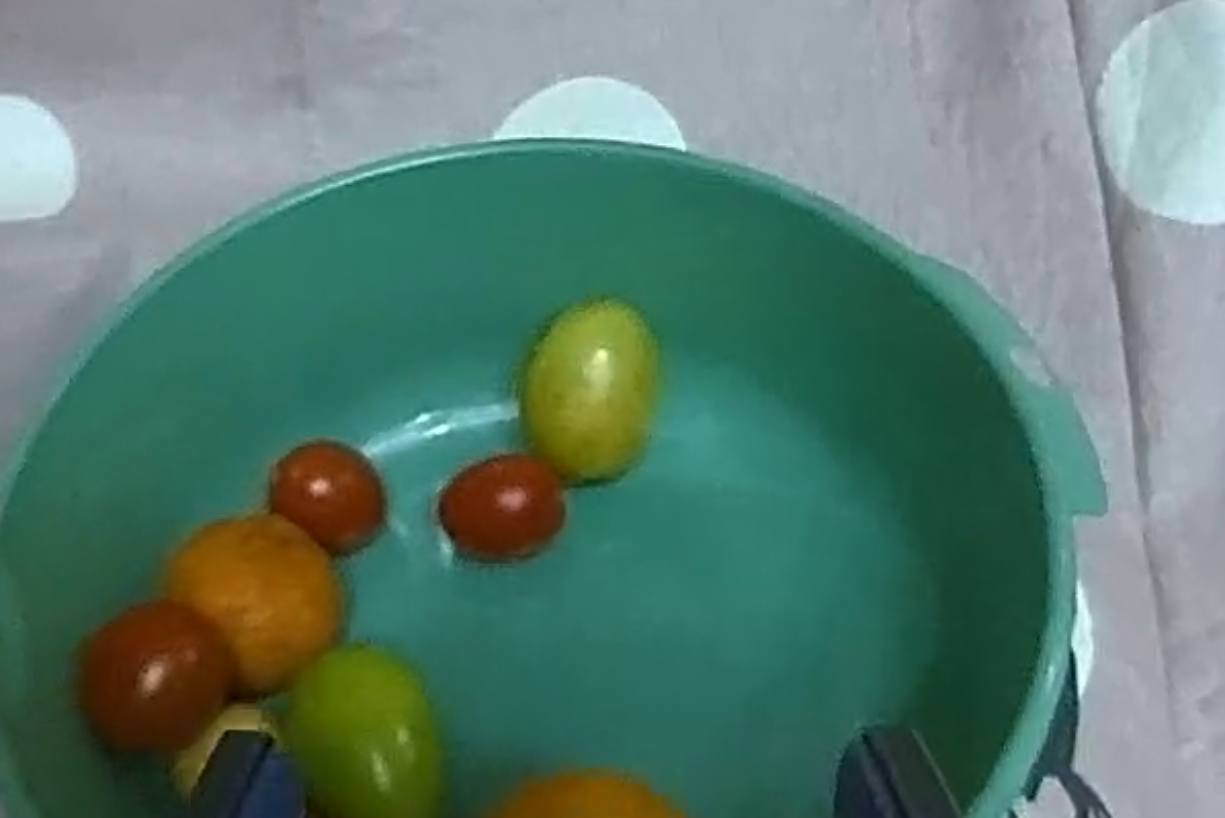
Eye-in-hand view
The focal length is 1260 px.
Suppose a detector swapped the horizontal pixel positions of the yellow-green fruit at (x=588, y=382) and the green fruit at (x=361, y=737), with x growing rightward. Would the x-value it gives the yellow-green fruit at (x=588, y=382) be too small or too large? Return JSON.
Answer:
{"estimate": "too small"}
If the green fruit at (x=361, y=737) is handed over to where the yellow-green fruit at (x=588, y=382) sits, which way does it travel in the image, left or right? Return JSON.
Answer:
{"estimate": "right"}
